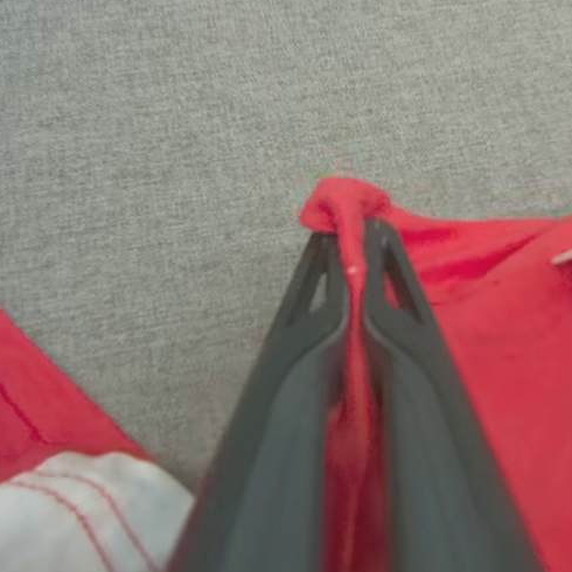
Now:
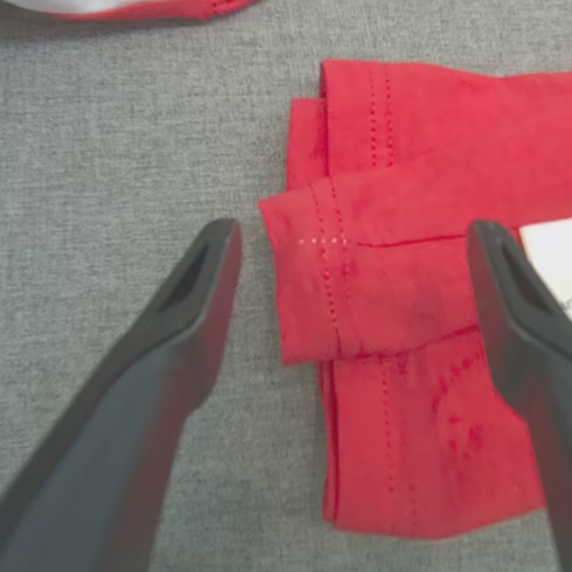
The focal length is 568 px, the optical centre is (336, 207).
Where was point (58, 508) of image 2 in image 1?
on the gripper
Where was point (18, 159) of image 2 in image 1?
out of view
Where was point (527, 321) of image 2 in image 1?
on the gripper
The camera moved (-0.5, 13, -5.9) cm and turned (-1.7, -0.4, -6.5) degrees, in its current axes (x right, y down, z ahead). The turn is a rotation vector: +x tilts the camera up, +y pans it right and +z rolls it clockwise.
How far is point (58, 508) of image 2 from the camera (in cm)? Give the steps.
In image 1: it moves with the camera, so can't triangulate
Estimated depth ≈ 5.9 cm
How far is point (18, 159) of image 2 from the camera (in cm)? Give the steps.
In image 1: out of view, so can't triangulate
Estimated depth ≈ 15.3 cm
